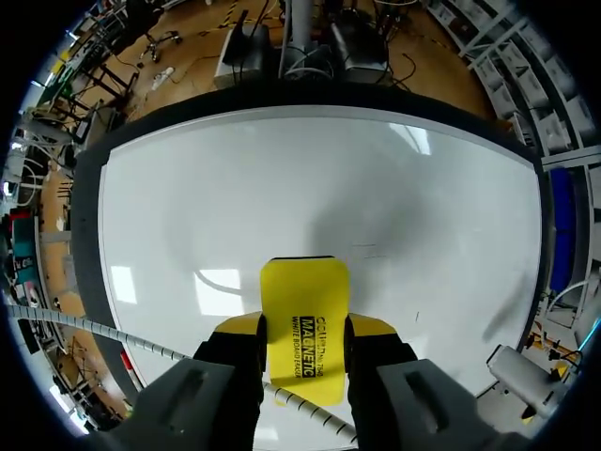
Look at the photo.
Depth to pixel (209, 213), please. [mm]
Roughly 186 mm from the viewpoint.

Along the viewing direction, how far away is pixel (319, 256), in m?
Approximately 0.103 m.

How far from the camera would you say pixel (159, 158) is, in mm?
It's roughly 182 mm from the lens.

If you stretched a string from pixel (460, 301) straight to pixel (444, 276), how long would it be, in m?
roughly 0.058 m

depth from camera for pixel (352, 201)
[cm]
That's 19.0 cm.

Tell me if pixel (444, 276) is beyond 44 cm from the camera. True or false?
False

